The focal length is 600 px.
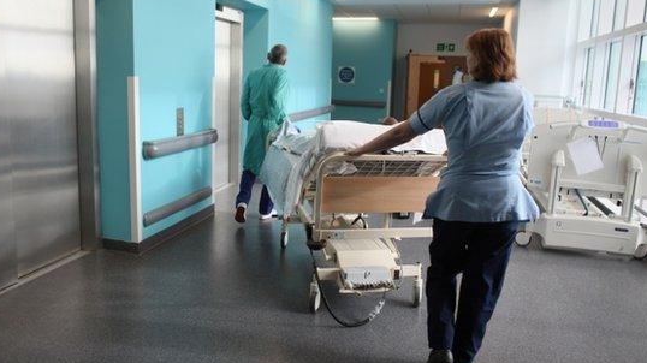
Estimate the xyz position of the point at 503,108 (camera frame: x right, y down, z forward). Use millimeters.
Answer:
(751, -304, 2546)

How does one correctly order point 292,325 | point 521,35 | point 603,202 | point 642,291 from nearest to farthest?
point 292,325
point 642,291
point 603,202
point 521,35

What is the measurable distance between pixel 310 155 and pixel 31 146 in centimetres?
181

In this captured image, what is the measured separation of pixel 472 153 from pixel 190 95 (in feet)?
10.0

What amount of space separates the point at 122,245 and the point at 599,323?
3245 millimetres

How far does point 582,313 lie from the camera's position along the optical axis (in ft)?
12.2

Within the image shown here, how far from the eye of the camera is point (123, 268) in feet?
13.4

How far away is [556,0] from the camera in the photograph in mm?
9222

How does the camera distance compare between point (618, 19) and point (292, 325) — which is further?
point (618, 19)

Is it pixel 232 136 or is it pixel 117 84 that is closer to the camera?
pixel 117 84

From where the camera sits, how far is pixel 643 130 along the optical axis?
4.71 m

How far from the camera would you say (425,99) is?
44.2 feet

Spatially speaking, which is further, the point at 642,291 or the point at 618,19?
the point at 618,19

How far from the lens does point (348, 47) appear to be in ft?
42.6

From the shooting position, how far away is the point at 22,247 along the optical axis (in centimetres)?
380

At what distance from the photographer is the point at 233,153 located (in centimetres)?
706

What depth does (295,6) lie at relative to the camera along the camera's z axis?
7901mm

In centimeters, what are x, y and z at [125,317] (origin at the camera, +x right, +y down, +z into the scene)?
(-110, 76, 332)

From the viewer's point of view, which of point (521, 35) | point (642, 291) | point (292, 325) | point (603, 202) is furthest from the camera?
point (521, 35)

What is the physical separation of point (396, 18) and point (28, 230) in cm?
1014

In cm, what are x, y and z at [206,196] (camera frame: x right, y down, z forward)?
(-107, 14, 547)

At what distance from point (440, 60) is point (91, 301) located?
11015 mm

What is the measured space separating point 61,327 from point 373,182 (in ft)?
6.06
